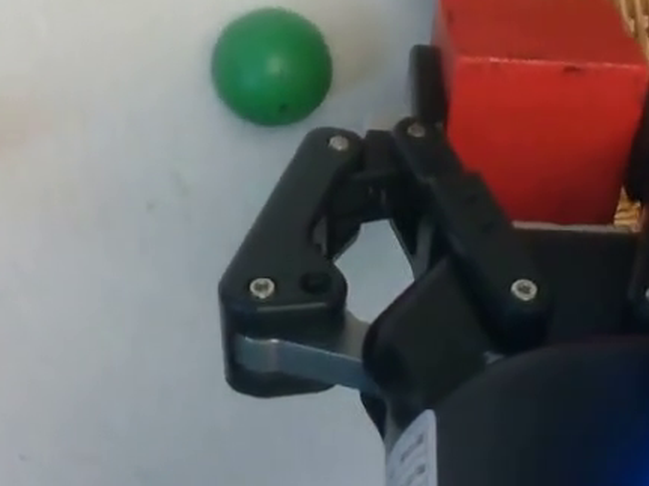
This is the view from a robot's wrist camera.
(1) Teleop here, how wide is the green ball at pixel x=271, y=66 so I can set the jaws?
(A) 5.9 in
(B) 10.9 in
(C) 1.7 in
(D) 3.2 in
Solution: C
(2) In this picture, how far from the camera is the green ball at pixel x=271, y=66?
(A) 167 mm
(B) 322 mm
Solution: B
